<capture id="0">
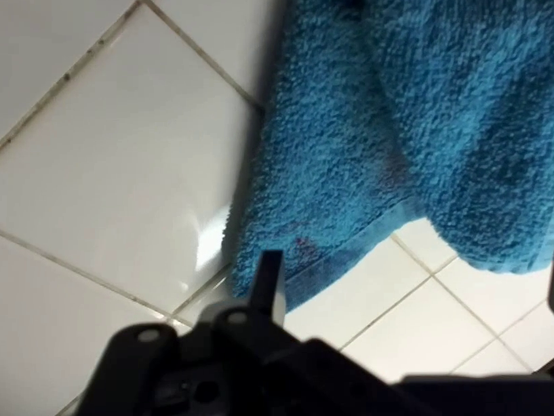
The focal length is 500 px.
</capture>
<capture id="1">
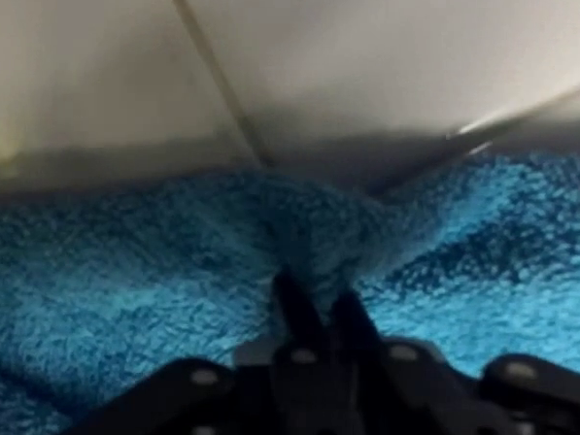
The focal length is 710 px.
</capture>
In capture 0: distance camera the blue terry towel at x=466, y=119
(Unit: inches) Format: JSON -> {"estimate_in": 7.3}
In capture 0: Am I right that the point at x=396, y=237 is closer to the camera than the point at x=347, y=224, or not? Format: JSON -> {"estimate": false}
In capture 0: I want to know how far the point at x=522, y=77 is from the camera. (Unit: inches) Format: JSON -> {"estimate_in": 7.1}
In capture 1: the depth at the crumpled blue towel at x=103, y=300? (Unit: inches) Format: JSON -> {"estimate_in": 6.2}
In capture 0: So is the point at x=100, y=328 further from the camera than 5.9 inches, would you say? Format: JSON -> {"estimate": true}
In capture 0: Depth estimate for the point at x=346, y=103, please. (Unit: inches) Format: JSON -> {"estimate_in": 7.9}
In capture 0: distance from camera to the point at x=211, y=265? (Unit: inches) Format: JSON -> {"estimate_in": 10.1}
